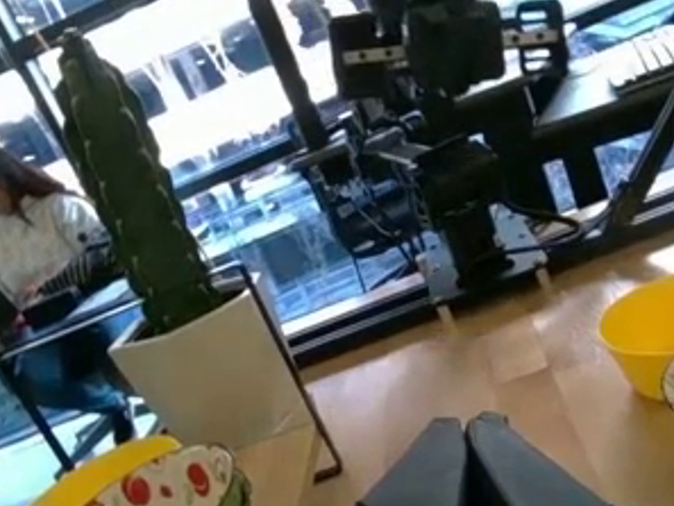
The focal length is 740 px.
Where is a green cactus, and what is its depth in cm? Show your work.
Position in the image: (112, 148)
Edges: (88, 194), (159, 164)
Size in the image = √((159 - 88)² + (194 - 164)²) = 77 px
True size ≈ 5.9 cm
Depth = focal length · true size / size in the image = 740 · 5.9 / 77 = 56.7 cm
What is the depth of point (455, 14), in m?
0.546
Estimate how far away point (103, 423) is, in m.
2.935
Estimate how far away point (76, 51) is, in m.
0.536
